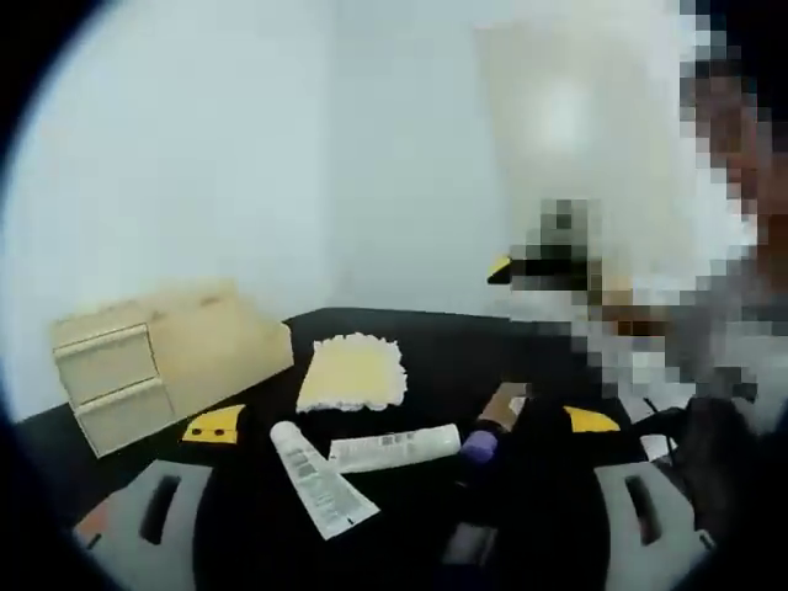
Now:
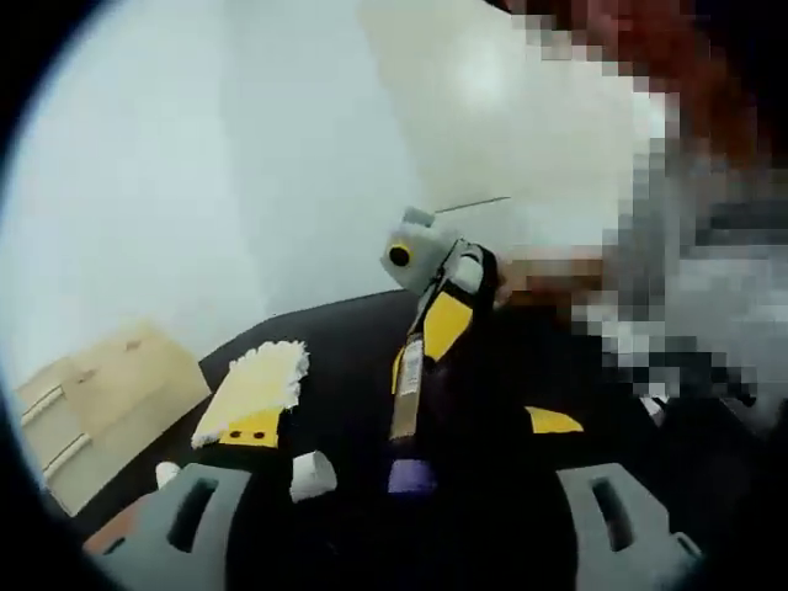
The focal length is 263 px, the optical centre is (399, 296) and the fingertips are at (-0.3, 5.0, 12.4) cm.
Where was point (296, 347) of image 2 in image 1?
[389, 345]
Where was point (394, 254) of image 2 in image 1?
[501, 272]
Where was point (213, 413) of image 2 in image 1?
[312, 385]
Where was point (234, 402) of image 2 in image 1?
[331, 381]
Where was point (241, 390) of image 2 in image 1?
[338, 372]
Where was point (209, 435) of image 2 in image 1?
[314, 404]
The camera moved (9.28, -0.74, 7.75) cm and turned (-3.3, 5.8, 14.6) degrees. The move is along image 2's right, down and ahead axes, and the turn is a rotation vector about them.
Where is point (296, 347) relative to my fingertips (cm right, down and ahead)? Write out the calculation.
In image 1: (389, 345)
Lens distortion: too large to triangulate
Estimated depth ~ 31.7 cm
Right of the camera ~ -13.4 cm
Down from the camera ~ 6.7 cm
From the fingertips = (right, down, depth) - fingertips = (-13.4, 6.7, 31.7) - (-0.3, 5.0, 12.4) = (-13.1, 1.7, 19.3) cm
Between the fingers? no
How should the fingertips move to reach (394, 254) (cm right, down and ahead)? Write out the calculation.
In image 1: (501, 272)
Lens distortion: too large to triangulate
Estimated depth ~ 26.0 cm
Right of the camera = (x - centre x) * depth / focal length = (394 - 399) * 26.0 / 263 = -0.5 cm
Down from the camera = (y - centre y) * depth / focal length = (254 - 296) * 26.0 / 263 = -4.2 cm
From the fingertips = (right, down, depth) - fingertips = (-0.5, -4.2, 26.0) - (-0.3, 5.0, 12.4) = (-0.2, -9.2, 13.6) cm
Between the fingers? no
